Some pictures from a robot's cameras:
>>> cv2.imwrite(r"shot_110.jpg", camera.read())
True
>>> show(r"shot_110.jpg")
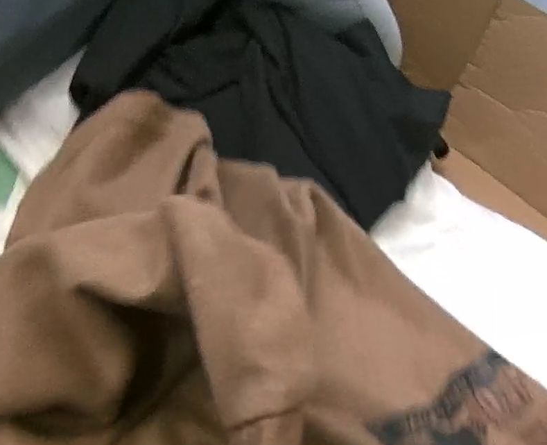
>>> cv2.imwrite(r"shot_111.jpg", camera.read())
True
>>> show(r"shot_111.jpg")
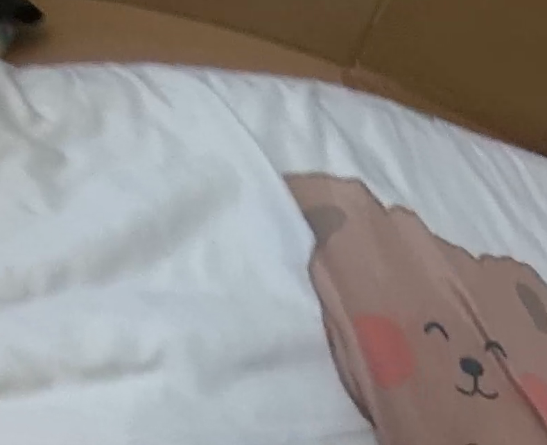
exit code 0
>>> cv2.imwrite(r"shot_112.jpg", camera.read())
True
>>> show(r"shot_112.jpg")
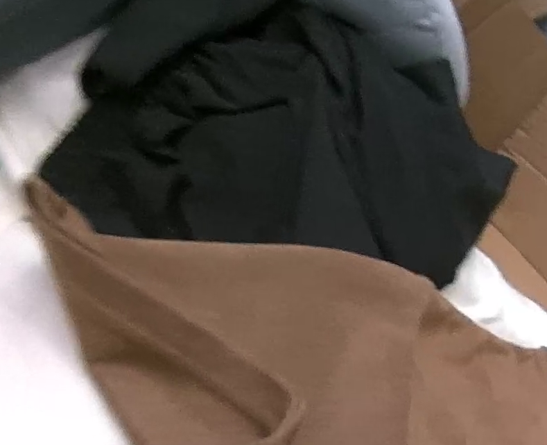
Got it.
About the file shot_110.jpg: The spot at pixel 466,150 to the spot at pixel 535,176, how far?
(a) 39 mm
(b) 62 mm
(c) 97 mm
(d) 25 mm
(c) 97 mm
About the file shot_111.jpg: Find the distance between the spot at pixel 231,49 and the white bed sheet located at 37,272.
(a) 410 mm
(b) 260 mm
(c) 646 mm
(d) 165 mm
(b) 260 mm
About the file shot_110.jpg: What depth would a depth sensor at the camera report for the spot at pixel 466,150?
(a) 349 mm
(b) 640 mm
(b) 640 mm
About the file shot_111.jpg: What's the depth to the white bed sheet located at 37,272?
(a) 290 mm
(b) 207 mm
(b) 207 mm
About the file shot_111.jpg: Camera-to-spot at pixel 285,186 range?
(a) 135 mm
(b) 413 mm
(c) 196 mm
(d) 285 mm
(d) 285 mm
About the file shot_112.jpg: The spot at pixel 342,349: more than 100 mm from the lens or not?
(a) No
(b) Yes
(b) Yes
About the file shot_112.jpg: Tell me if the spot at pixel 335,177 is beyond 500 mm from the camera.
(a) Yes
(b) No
(b) No
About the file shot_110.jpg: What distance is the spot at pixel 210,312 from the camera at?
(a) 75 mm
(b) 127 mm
(b) 127 mm
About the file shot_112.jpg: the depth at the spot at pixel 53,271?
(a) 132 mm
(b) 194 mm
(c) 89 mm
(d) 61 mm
(b) 194 mm
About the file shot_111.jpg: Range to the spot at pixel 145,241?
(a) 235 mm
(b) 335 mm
(a) 235 mm
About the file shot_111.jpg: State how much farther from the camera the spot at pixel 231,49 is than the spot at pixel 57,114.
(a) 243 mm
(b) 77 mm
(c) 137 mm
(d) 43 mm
(c) 137 mm
